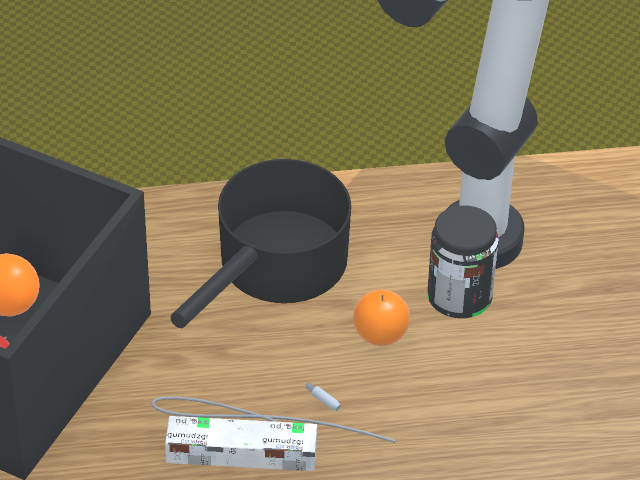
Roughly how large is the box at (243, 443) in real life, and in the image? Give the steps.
Physical size ≈ 17.7 cm
Endpoints: (166, 439), (315, 447)
Size in pixels = √((315 - 166)² + (447 - 439)²) = 149 px
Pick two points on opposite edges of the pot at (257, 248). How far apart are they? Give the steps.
Physical size ≈ 17.7 cm
Endpoints: (241, 170), (269, 301)
Size in pixels = √((269 - 241)² + (301 - 170)²) = 134 px
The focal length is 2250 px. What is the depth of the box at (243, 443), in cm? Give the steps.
Depth = focal length · physical size / size in pixels = 2250 · 17.7 / 149 = 267.3 cm
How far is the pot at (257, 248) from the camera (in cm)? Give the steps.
Depth = focal length · physical size / size in pixels = 2250 · 17.7 / 134 = 297.2 cm
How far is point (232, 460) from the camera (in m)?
2.677
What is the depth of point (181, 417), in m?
2.689
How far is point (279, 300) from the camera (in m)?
2.866
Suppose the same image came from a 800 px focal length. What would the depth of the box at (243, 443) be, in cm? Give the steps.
Depth = focal length · physical size / size in pixels = 800 · 17.7 / 149 = 95.0 cm
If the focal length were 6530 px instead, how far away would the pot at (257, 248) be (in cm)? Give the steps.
Depth = focal length · physical size / size in pixels = 6530 · 17.7 / 134 = 862.5 cm
